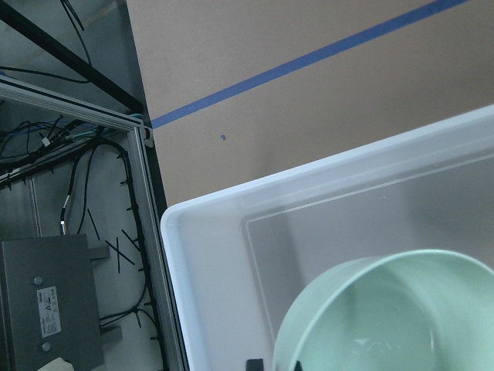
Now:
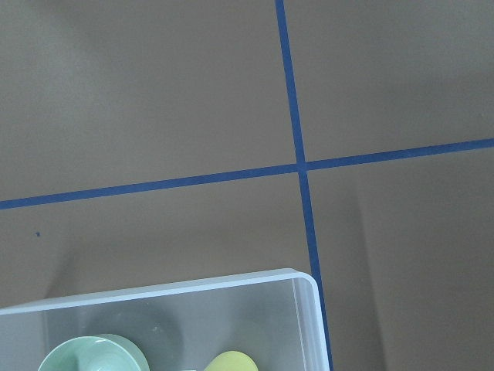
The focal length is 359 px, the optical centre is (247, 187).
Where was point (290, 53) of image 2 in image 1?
out of view
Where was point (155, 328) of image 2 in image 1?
[405, 234]
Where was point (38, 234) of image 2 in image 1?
[224, 137]
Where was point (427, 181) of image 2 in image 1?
out of view
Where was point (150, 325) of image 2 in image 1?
[397, 230]
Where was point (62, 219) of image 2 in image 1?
[249, 112]
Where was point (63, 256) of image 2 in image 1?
[258, 158]
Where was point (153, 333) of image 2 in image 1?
[404, 241]
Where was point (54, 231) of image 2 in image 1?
[242, 129]
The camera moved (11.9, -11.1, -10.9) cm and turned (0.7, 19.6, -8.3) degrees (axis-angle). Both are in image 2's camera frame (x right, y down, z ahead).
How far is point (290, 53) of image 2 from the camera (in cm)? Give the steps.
Same point in image 1: out of view, so can't triangulate
Depth ~ 42.4 cm
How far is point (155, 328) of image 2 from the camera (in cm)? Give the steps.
Same point in image 1: (405, 234)
Lens distortion: small
With the camera's turn undone = (405, 234) rotated by (-0.7, -19.6, 8.3) degrees = (266, 247)
Disparity in x = 266 - 155 = 111 px
Pixels from centre = 266 - 247 = 19 px
Depth = (focal length * move right - pixels from centre * move ahead) / disparity = (359 * 11.9 - 19 * (-10.9)) / 111 = (4272.1 - (-207.1)) / 111 = 4479.2 / 111 = 40.4 cm
